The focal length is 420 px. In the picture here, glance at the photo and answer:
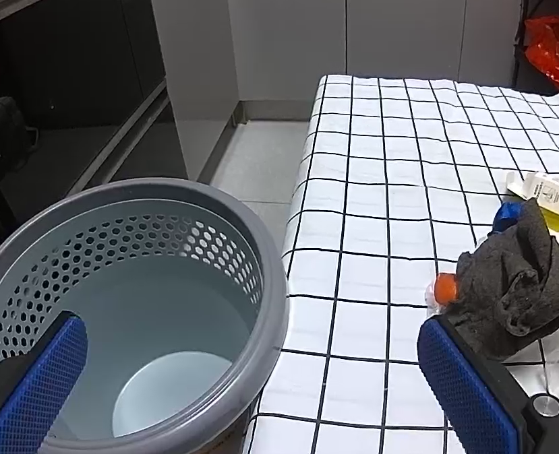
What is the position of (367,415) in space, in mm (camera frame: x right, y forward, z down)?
(54, 227, 113)

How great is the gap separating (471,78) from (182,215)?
1101mm

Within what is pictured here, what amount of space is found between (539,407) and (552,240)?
0.593 ft

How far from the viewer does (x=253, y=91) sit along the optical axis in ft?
4.21

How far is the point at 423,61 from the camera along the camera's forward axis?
1.12m

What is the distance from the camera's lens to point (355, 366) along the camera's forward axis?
0.829 feet

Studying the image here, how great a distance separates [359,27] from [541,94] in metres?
0.56

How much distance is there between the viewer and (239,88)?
1282 millimetres

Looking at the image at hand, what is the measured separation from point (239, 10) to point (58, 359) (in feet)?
3.98

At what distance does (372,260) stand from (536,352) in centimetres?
14.8

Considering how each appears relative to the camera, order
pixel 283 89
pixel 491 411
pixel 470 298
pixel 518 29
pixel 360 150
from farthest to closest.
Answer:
pixel 283 89 → pixel 518 29 → pixel 360 150 → pixel 470 298 → pixel 491 411

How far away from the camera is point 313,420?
227 mm

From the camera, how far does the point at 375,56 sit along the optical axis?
1.14 metres

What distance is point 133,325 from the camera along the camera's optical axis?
45.9 cm

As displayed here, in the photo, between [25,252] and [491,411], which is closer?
[491,411]

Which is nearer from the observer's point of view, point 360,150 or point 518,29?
point 360,150

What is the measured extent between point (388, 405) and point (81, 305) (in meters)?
0.33

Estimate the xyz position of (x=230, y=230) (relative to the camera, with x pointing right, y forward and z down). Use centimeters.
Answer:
(-4.2, 35.1, 0.3)

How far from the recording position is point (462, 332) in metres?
0.24

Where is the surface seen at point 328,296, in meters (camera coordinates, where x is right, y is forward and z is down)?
(0.035, 0.297, 0.050)

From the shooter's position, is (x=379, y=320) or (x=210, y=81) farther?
(x=210, y=81)

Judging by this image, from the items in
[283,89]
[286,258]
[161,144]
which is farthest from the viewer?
[283,89]

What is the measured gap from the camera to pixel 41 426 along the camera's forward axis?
0.250ft
